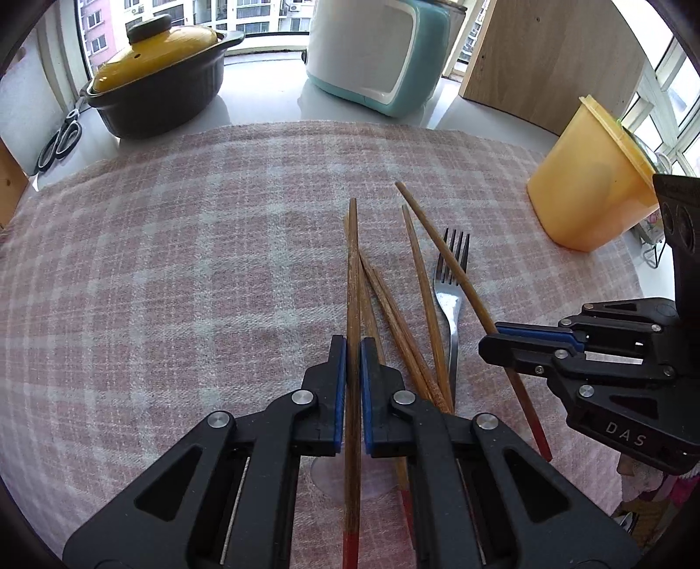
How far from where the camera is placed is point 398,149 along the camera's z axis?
23.2 centimetres

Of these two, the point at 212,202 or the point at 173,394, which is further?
the point at 212,202

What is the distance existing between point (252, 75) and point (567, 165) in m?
0.385

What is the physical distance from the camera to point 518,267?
7.93 inches

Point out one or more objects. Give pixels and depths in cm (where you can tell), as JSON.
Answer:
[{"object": "yellow lid", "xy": [162, 50]}, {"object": "pink checked cloth", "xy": [175, 263], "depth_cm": 14.9}, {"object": "metal fork", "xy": [451, 280]}, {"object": "yellow plastic container", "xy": [591, 188]}]

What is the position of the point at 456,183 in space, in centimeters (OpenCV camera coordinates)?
(9.8, -8.6, 22.8)

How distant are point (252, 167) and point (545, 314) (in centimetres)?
27.4

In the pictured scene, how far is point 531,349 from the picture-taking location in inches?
4.35

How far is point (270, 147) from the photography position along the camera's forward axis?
0.671 ft

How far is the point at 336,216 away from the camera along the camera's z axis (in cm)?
18.5

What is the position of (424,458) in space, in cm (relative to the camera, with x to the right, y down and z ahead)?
(1.8, 4.5, 5.4)

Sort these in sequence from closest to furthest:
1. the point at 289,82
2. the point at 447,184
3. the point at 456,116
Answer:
the point at 447,184 < the point at 289,82 < the point at 456,116

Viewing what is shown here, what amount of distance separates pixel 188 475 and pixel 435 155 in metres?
0.289

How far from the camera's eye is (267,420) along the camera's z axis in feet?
0.220

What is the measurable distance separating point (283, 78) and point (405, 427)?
377 mm

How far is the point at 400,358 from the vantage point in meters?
0.151

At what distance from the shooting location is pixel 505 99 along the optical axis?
340 mm

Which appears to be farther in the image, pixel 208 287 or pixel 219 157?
pixel 219 157
